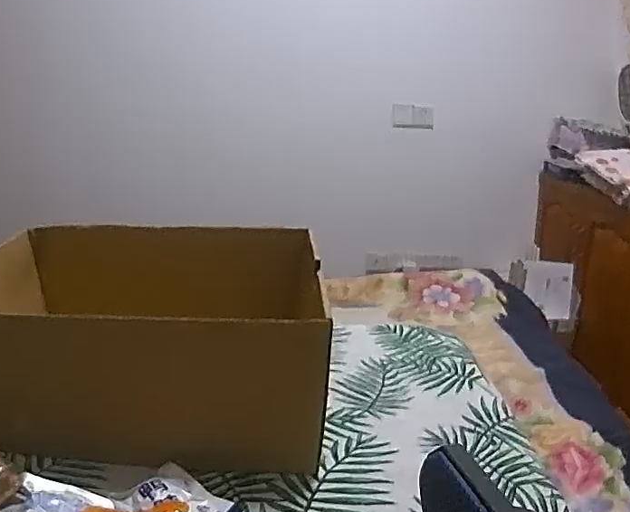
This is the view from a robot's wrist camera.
1. Now determine: the spot at column 594, row 319 or the spot at column 96, row 241, which is farther from the camera?
spot at column 594, row 319
2. Now determine: the spot at column 530, row 231 or the spot at column 61, row 329, which is farther from the camera?
spot at column 530, row 231
3. Now determine: the spot at column 140, row 484 or the spot at column 310, row 181, which is farther from the camera?
spot at column 310, row 181
4. Tell me how far it is between the spot at column 140, row 484 and the spot at column 530, row 231. I need it in metres. Roughly is fine. Just the number.
2.34
5. Find the depth of the spot at column 65, row 497. I need it in metres. Roughly is fine. Just the number.
0.30
